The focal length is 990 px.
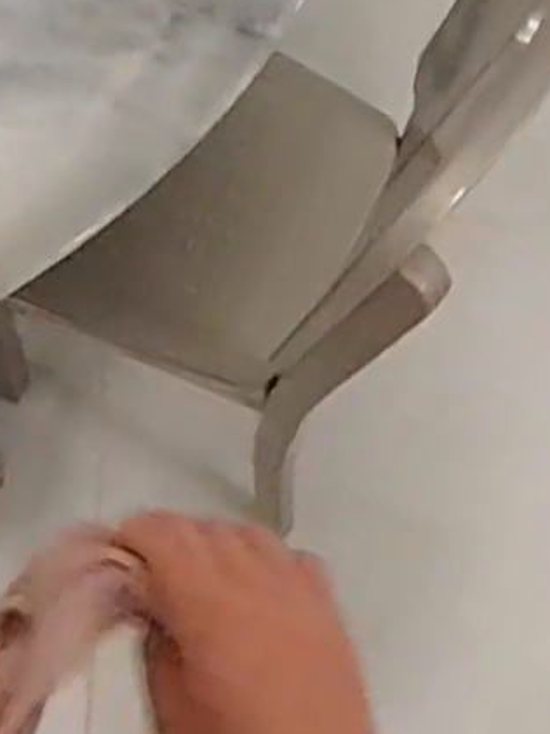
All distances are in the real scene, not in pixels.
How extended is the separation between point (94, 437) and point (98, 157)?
796 millimetres

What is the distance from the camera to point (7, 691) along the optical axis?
1.081 ft

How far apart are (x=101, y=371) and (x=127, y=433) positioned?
9.5 centimetres

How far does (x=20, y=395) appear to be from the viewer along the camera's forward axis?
1.306 meters

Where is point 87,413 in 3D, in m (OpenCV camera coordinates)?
(-0.255, 0.060, 1.357)

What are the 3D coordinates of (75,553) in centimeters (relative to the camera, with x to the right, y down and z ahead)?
(-6.8, 6.1, 34.3)

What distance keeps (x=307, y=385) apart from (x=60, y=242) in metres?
0.330

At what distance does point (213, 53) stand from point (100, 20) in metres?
0.085

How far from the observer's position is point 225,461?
4.642 ft

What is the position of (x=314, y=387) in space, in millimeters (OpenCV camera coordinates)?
(31, 14, 865)

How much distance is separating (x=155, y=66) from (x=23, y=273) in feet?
0.566

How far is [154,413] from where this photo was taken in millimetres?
1391

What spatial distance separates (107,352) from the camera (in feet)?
4.436

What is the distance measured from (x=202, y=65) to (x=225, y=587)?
41.0 cm

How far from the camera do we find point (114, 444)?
1.378m

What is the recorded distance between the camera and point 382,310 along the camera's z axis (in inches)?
24.88

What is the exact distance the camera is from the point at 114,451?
138.1cm

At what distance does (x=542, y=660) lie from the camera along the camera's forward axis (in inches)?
89.59
